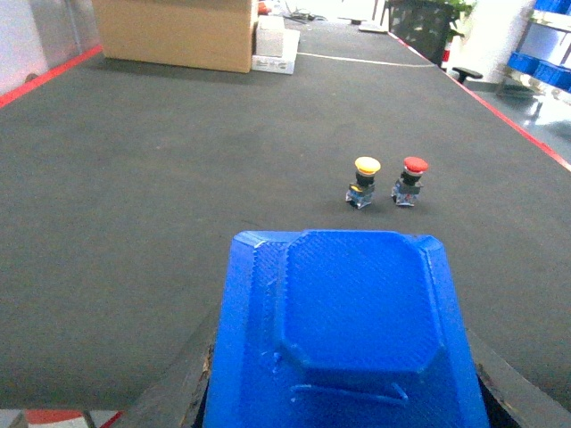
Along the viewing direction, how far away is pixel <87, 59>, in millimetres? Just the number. 1100
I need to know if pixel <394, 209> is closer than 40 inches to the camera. yep
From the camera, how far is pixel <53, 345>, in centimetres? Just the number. 36.1
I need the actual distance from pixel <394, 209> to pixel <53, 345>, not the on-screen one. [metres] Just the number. 0.495
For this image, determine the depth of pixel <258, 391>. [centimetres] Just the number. 6.2
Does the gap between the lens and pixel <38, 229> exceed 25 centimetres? yep
